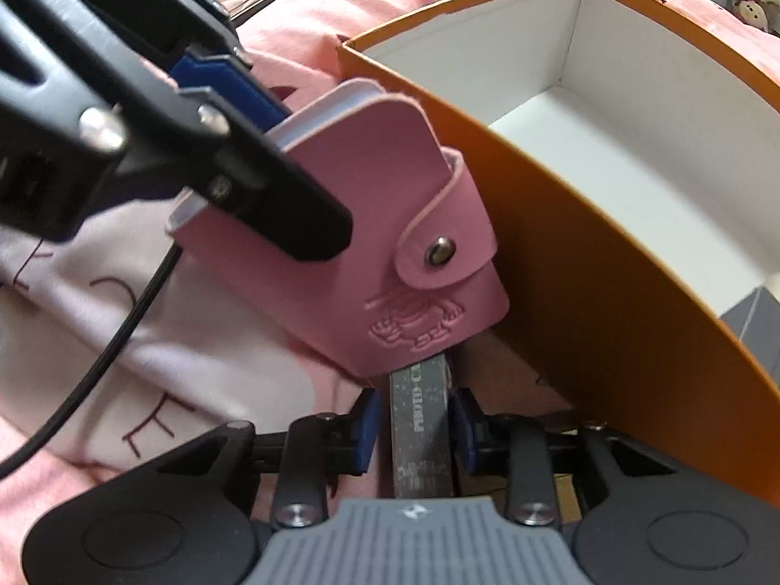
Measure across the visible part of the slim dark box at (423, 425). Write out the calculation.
Actual span ≈ 1.7 cm
Opposite edges: (391, 427), (448, 425)
Span in the image = √((448 − 391)² + (427 − 425)²) = 57 px
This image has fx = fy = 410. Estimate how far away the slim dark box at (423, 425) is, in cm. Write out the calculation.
Distance from the camera = focal length × actual span / span in the image = 410 × 1.7 / 57 = 12.2 cm
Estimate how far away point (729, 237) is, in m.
0.236
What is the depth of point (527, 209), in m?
0.123
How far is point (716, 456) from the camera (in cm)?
11.6
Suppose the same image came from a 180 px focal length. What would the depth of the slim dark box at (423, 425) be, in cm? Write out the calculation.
Distance from the camera = focal length × actual span / span in the image = 180 × 1.7 / 57 = 5.4 cm
